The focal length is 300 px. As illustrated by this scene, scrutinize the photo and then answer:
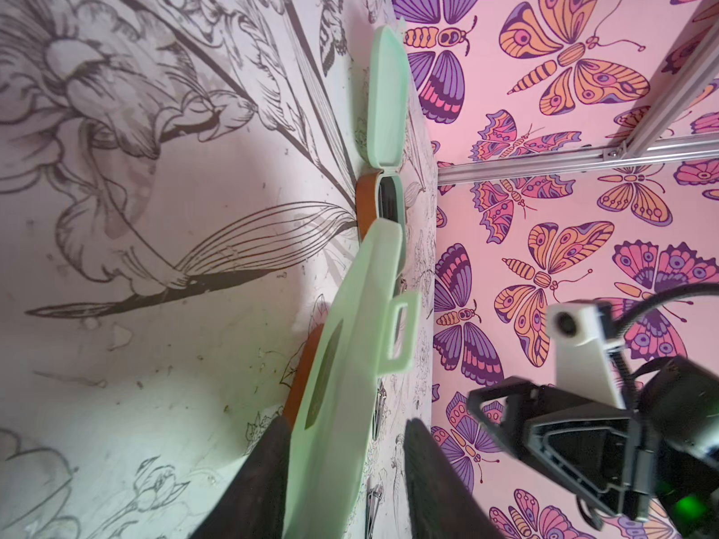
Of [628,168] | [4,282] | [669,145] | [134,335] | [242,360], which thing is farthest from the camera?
[628,168]

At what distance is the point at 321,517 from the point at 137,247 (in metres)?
0.095

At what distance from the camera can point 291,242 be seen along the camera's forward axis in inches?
7.12

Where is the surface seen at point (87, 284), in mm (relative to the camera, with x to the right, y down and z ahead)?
(-80, 4, 86)

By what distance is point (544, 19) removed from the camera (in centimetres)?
39.2

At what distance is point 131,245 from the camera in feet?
0.319

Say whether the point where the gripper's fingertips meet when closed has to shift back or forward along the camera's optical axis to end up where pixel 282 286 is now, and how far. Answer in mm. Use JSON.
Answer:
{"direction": "forward", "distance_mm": 77}

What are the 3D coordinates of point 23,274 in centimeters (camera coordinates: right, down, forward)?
(-8.5, 0.1, 7.3)

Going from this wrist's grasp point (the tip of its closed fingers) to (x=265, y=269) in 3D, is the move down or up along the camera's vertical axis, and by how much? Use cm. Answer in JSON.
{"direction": "up", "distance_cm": 4.9}

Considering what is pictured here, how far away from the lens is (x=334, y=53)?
232 millimetres

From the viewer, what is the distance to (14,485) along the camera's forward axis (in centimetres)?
7.3

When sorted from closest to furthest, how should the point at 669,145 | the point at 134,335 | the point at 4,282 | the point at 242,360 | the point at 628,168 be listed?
the point at 4,282 → the point at 134,335 → the point at 242,360 → the point at 669,145 → the point at 628,168

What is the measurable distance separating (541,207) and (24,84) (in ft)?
2.687

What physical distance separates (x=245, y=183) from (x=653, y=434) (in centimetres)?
31.2

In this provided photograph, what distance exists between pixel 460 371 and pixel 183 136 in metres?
0.744

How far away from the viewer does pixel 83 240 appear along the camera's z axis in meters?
0.085

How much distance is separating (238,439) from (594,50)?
608 millimetres

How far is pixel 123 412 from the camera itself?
0.096m

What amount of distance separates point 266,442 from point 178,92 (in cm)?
12.0

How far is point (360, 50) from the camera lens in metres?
0.282

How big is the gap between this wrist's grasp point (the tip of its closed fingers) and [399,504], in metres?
0.425

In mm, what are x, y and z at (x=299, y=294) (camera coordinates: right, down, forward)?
(-39, 15, 189)

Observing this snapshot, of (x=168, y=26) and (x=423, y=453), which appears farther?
(x=168, y=26)

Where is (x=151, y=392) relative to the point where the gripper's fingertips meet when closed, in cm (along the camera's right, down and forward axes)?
(-7.0, -0.8, 0.9)

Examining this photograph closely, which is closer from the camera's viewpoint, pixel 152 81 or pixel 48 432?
pixel 48 432

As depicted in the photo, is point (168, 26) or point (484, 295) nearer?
point (168, 26)

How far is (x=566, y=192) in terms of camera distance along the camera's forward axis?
696 millimetres
